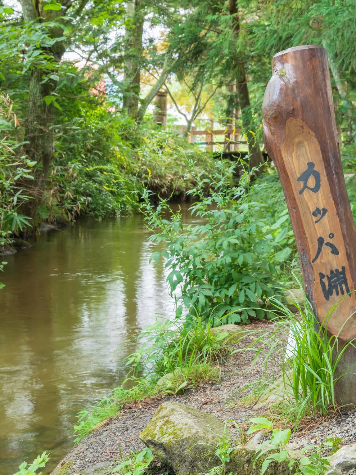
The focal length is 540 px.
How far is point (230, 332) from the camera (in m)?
3.879
